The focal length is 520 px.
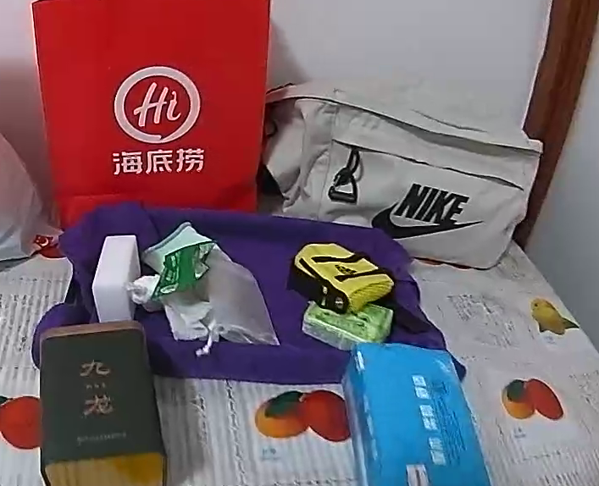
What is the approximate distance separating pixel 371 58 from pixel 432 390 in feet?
1.546

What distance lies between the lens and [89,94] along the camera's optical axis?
1.557ft

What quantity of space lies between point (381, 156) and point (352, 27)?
0.201 m

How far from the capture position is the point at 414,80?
72.0 centimetres

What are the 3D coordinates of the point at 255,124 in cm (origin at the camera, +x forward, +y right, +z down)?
(55.5, -4.2, -12.8)

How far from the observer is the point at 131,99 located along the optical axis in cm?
49.2

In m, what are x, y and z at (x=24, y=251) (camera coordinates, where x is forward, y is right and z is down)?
(0.494, -0.285, 0.000)

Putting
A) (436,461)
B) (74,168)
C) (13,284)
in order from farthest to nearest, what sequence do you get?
1. (74,168)
2. (13,284)
3. (436,461)

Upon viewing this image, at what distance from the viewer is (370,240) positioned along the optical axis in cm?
59.8

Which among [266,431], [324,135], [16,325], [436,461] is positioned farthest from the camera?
[324,135]

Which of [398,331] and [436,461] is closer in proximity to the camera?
[436,461]

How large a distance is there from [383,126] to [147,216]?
27.9 centimetres

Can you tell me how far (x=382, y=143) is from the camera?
1.881 feet

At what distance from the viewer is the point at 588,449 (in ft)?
1.456

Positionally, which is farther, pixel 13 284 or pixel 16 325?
pixel 13 284

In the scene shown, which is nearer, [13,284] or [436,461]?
[436,461]

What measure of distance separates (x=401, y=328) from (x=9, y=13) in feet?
1.765

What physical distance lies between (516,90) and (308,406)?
644 mm

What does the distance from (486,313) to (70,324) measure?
17.86 inches

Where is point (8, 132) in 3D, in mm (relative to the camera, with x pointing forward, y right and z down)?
(558, -340, -153)

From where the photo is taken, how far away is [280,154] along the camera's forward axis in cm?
60.3

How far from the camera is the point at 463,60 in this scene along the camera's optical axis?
726 mm

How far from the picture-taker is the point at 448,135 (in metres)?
0.595
